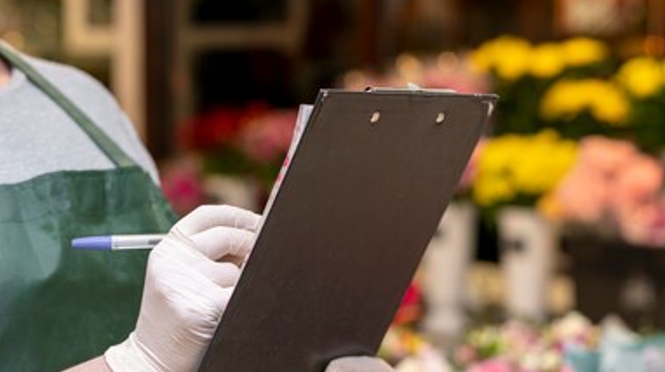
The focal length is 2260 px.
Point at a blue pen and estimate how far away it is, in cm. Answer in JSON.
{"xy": [117, 242], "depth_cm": 151.5}
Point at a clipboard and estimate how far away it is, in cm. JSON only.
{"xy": [319, 273], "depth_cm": 151.8}
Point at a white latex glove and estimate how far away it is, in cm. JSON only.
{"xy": [181, 305], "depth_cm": 147.1}
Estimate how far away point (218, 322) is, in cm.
147.5
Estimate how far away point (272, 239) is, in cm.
145.5
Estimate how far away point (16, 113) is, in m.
1.826
